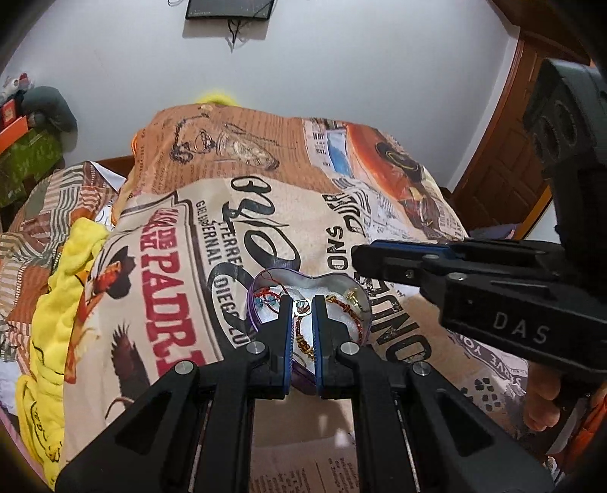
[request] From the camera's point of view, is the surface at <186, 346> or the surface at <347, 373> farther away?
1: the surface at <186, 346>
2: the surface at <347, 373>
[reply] 1
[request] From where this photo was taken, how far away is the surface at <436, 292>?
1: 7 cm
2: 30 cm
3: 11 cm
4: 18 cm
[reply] 1
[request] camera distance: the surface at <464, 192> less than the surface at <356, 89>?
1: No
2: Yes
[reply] 1
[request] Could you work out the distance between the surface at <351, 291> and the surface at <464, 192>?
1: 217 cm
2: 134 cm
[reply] 1
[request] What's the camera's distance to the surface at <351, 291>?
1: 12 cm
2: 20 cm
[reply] 2
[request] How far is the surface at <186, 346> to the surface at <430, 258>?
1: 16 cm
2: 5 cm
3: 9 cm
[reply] 1
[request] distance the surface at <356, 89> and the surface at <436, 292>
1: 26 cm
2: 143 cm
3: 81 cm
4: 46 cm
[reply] 2
